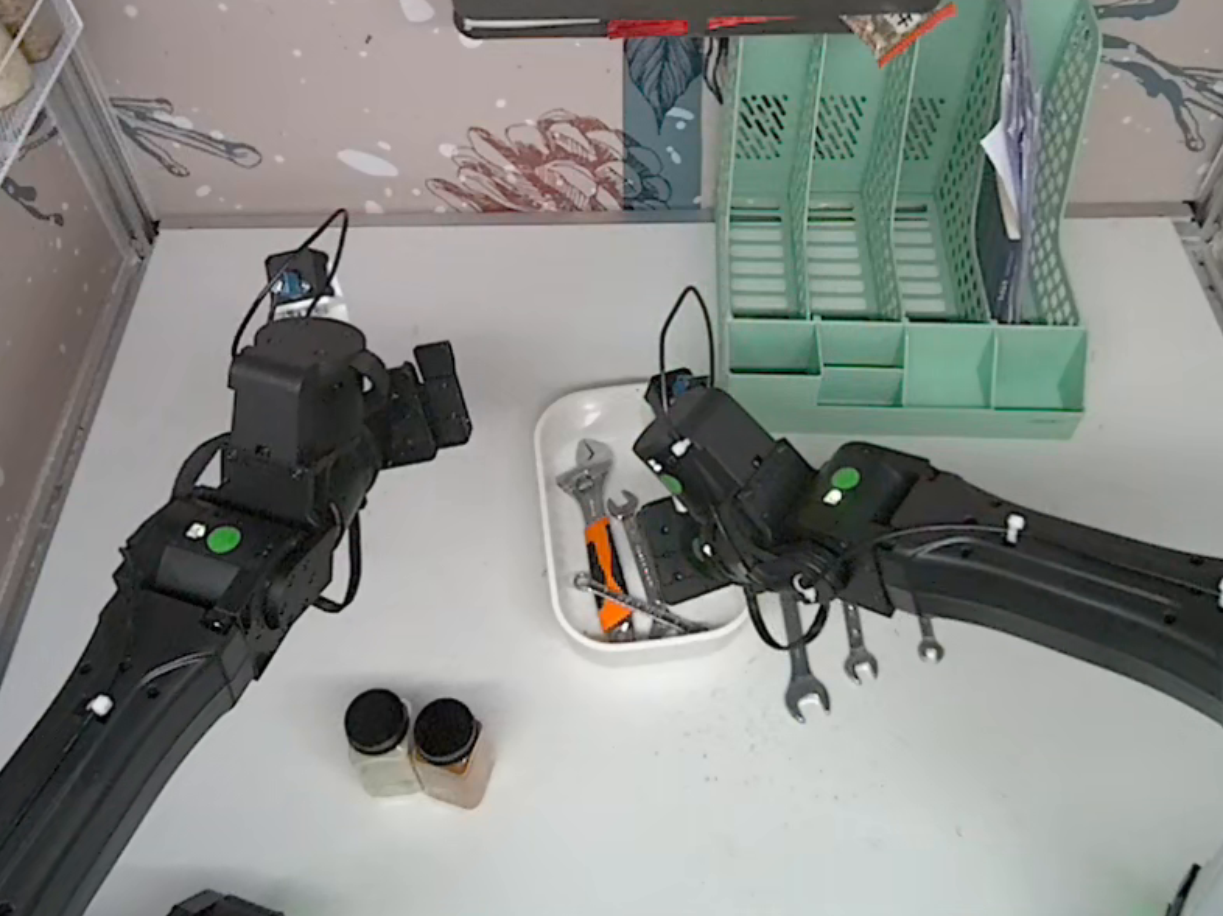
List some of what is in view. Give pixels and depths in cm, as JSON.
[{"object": "green plastic file organizer", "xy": [907, 210], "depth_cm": 123.3}, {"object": "small snack packet", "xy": [886, 33], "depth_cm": 91.5}, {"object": "black lid orange spice jar", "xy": [452, 759], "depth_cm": 77.4}]
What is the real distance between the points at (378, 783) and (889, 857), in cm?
37.8
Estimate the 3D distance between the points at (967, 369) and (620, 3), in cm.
46.6
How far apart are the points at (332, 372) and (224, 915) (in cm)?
34.8
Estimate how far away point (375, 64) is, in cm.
114.5
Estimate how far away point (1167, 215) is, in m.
1.256
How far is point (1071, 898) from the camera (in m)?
0.811
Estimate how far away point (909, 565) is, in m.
0.559
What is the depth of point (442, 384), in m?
0.709
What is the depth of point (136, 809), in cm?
47.8
